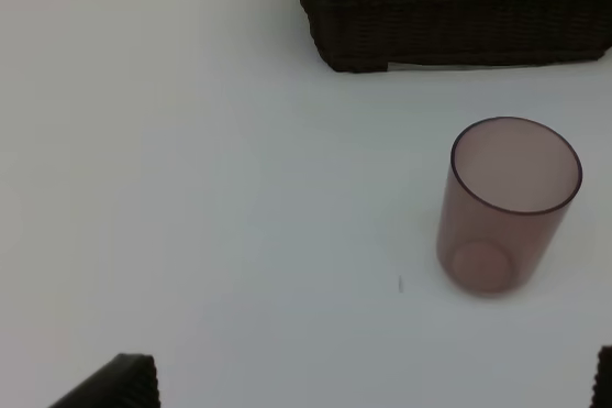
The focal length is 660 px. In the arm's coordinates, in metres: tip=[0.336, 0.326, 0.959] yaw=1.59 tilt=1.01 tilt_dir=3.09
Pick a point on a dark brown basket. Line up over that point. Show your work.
Dark brown basket: pixel (462, 18)
Where the gripper would land: below the image
Gap right in the image ~ 0.099 m
Gap up in the image ~ 0.344 m
Image right, in the arm's axes = (cos(yaw), sin(yaw)) = (cos(1.59), sin(1.59)) = (-0.019, 1.000)
Image up, in the arm's axes = (-sin(yaw), cos(yaw)) = (-1.000, -0.019)
Move = gap right * image right + gap up * image up = 0.099 * (-0.019, 1.000) + 0.344 * (-1.000, -0.019) = (-0.346, 0.092) m
Goal = tip + move = (0.336, 0.326) + (-0.346, 0.092) = (-0.010, 0.418) m
Length of the move = sqrt((-0.346)**2 + 0.092**2) = 0.358 m
Lined up to begin with (within 0.02 m)? 0.358 >= 0.02, so no
